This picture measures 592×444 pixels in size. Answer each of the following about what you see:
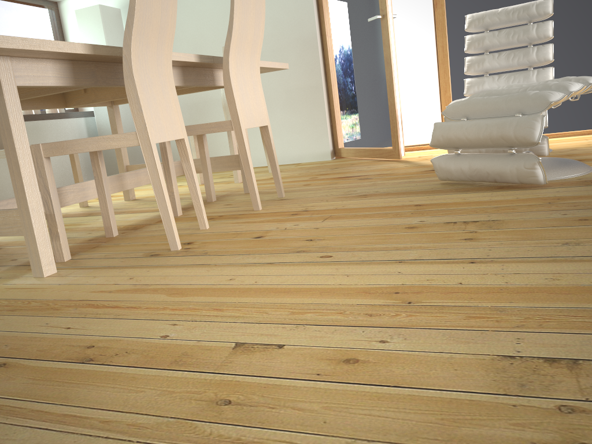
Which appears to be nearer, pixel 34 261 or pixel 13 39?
pixel 13 39

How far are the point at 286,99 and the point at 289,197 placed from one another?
1927 mm

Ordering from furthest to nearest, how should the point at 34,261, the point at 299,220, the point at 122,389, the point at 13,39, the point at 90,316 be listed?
the point at 299,220, the point at 34,261, the point at 13,39, the point at 90,316, the point at 122,389

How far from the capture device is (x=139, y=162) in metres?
4.75

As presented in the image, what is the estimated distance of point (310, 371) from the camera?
866mm

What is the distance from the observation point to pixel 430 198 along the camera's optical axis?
2202mm

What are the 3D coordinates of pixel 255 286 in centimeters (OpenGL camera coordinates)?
(-11, -21, -134)

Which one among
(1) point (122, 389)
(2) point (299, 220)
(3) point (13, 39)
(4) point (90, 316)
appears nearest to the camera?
(1) point (122, 389)

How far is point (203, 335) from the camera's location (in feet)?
3.52

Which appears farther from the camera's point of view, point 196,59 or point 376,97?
point 376,97

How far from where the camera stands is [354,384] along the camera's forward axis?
2.65 ft

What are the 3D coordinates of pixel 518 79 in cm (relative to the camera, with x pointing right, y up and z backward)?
(147, 84, -340)

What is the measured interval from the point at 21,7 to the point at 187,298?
4.49 m

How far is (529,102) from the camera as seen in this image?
2.17 m

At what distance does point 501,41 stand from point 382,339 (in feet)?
10.3

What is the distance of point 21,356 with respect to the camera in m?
1.08

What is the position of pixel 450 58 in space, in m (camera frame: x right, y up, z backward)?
(1.22, 1.17, -4.06)

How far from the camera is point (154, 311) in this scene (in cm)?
125

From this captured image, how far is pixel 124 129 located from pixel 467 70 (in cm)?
292

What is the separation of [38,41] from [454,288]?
142cm

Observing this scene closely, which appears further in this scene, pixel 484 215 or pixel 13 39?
pixel 484 215

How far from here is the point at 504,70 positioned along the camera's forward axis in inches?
139

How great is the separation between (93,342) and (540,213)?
1.42 m
